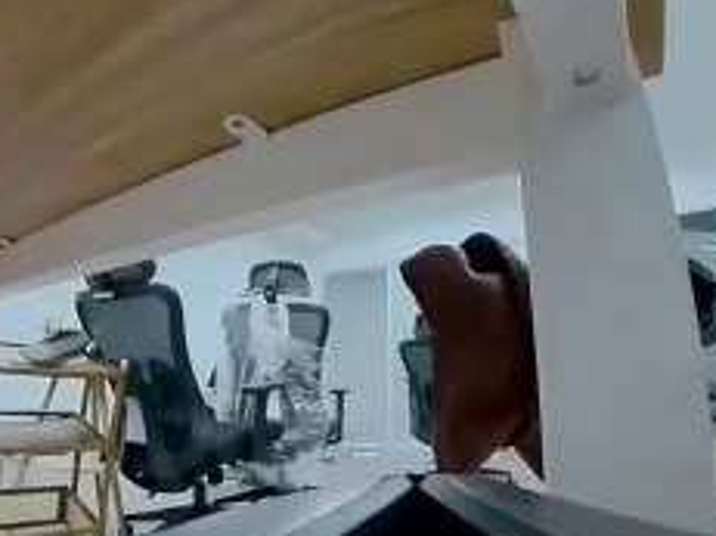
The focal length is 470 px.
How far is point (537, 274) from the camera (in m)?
0.152
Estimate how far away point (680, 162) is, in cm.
464.7
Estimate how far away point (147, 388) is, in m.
1.353
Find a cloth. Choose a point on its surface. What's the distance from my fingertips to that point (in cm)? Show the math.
Where the fingertips would meet: pixel (442, 467), depth ≈ 11.0 cm
Cloth: pixel (472, 348), depth ≈ 19.3 cm
Ahead = object depth - fingertip depth = 19.3 - 11.0 = 8.3 cm
Right of the fingertips ≈ 1.8 cm
Down from the fingertips ≈ -1.3 cm
Straight-line distance = sqrt(ahead^2 + right^2 + down^2) = sqrt(8.3^2 + 1.8^2 + (-1.3)^2) = 8.6 cm
